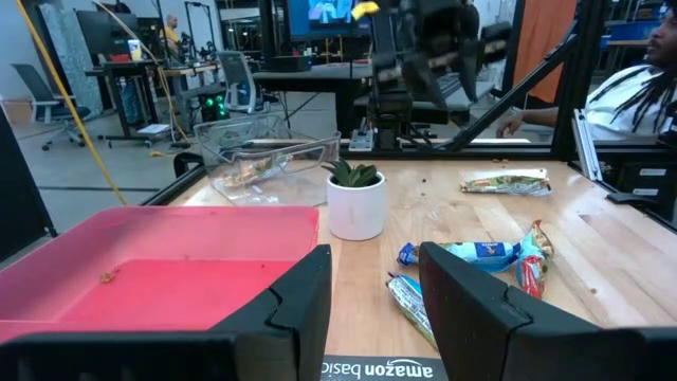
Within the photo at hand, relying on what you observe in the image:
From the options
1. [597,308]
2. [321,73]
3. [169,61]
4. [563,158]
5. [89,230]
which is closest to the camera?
[597,308]

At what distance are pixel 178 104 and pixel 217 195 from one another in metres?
4.802

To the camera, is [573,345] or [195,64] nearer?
[573,345]

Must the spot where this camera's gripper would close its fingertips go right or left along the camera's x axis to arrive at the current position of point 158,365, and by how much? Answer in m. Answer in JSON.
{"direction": "left", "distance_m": 0.029}

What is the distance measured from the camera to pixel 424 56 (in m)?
0.450

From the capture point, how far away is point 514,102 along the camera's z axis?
0.677 meters

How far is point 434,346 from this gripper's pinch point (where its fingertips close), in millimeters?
211

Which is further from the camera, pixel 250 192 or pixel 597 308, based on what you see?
pixel 250 192

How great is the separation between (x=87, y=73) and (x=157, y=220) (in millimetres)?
4809

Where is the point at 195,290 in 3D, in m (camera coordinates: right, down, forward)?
(-0.155, 0.102, 0.361)

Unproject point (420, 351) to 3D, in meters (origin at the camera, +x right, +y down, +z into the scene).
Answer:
(0.065, 0.129, 0.279)

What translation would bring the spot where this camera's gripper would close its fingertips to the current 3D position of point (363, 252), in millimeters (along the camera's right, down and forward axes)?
(17, 52, 307)

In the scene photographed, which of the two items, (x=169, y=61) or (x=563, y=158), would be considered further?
(x=169, y=61)

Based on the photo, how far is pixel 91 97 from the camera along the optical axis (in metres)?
4.886

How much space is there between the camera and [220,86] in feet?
16.322

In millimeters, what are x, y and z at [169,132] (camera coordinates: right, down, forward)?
(-2245, -805, 4460)

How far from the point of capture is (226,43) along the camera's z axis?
4.756m

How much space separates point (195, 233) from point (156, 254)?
0.061m

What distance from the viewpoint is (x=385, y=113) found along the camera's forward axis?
0.718m

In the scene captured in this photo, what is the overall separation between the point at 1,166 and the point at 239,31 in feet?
11.474

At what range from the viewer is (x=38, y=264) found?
31.4 centimetres

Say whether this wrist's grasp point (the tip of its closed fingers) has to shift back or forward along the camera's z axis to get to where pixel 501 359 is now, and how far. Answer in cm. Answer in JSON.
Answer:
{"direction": "back", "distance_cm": 4.9}

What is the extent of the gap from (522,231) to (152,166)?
3.788 m

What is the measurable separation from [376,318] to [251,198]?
331mm

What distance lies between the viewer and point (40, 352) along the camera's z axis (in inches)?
1.38

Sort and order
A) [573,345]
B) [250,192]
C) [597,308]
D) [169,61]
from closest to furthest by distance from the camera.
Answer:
[573,345] < [597,308] < [250,192] < [169,61]

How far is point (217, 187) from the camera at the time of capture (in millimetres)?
617
